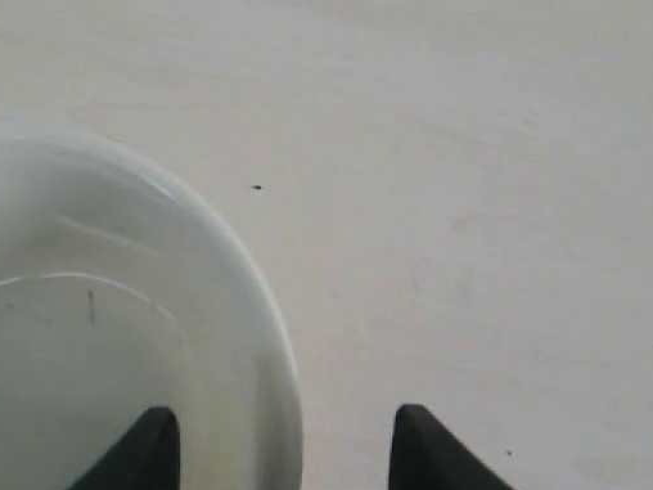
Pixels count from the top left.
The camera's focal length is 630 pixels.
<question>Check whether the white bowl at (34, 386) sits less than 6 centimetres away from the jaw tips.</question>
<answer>No.</answer>
